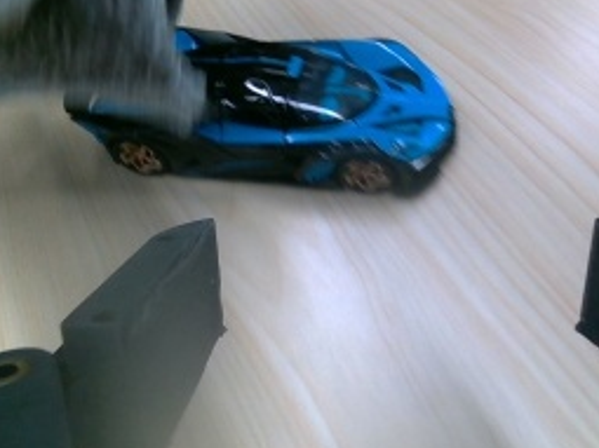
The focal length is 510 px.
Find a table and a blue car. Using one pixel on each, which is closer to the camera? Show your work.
Table: at (567, 78), depth ≈ 23.4 cm
Blue car: at (273, 113), depth ≈ 19.0 cm
Depths: 19.0 < 23.4
Closer: blue car
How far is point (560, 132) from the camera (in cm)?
21.4
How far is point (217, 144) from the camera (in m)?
0.19
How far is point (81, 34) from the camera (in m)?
0.12
